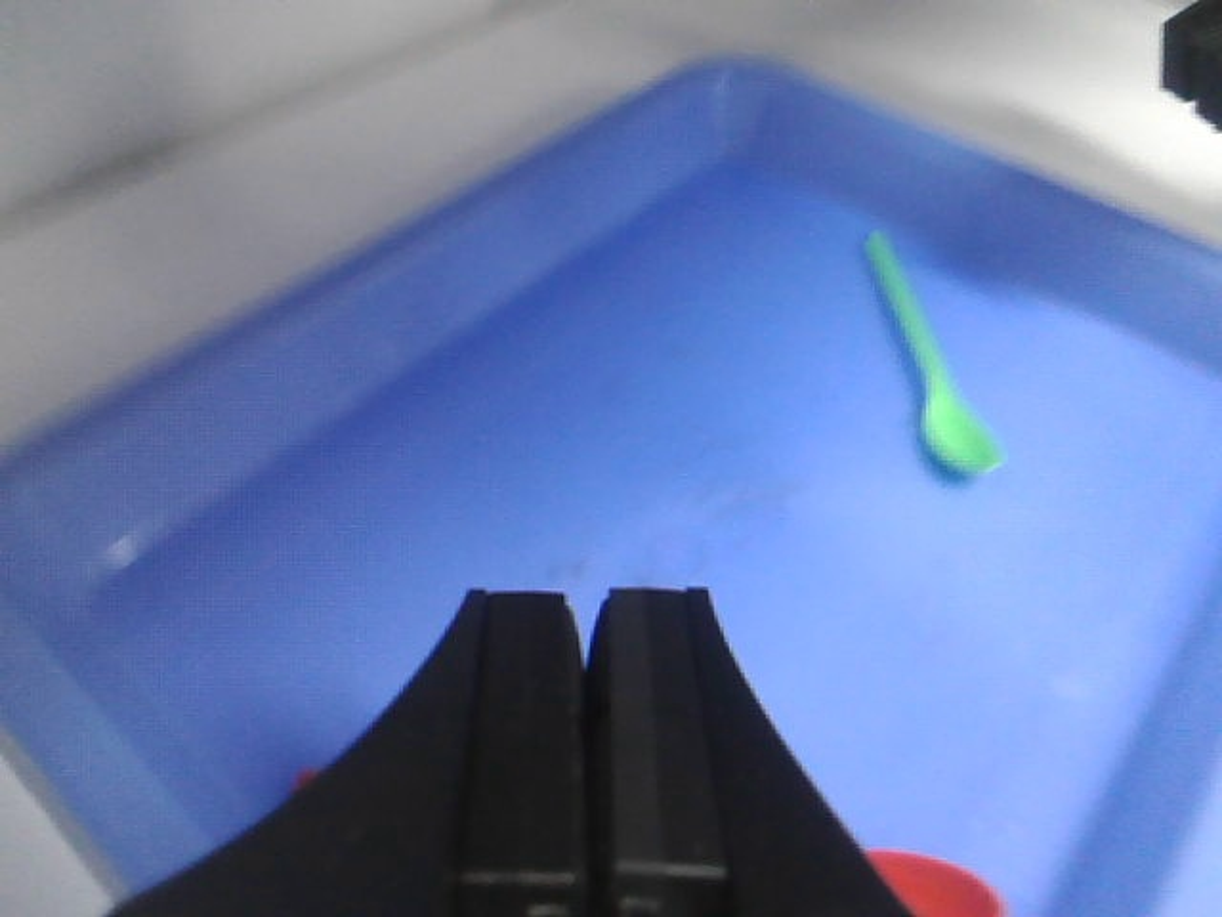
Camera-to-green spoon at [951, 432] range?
27.5 centimetres
